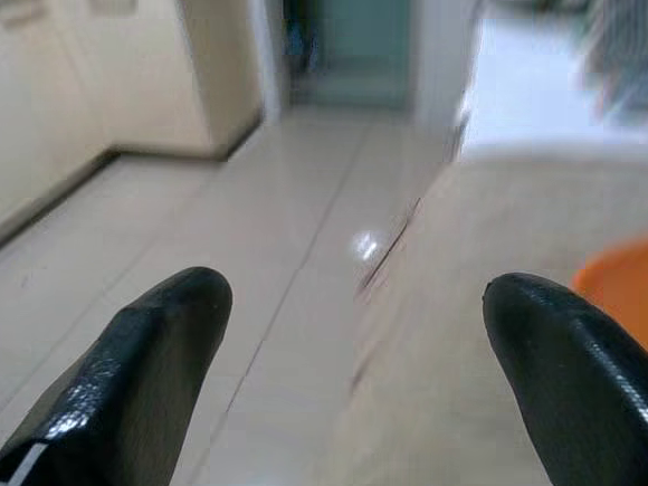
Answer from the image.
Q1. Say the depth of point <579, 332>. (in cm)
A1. 7.2 cm

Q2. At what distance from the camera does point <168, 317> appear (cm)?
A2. 7.4 cm

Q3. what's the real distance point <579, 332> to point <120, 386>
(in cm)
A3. 6.9 cm

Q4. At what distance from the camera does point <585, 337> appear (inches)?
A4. 2.8 in

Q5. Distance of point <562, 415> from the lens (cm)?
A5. 7.4 cm

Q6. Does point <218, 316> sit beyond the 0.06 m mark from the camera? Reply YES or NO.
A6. YES

